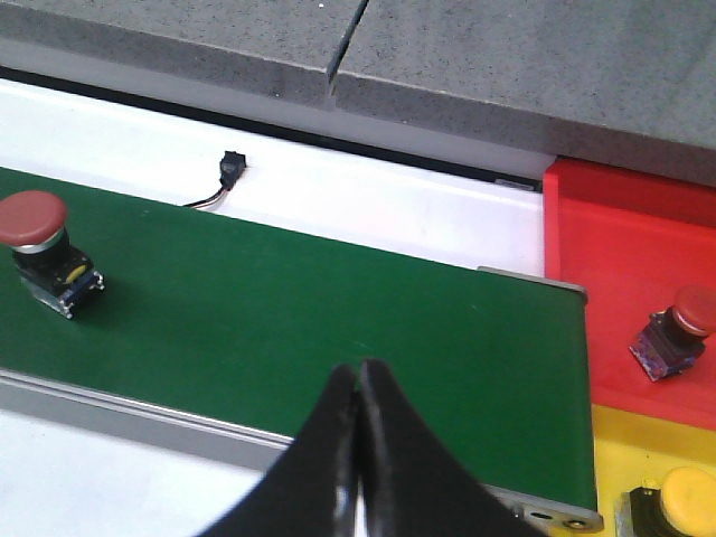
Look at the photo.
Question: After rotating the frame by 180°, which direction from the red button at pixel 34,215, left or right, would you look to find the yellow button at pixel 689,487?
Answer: Left.

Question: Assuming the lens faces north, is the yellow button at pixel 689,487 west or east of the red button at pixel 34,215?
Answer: East.

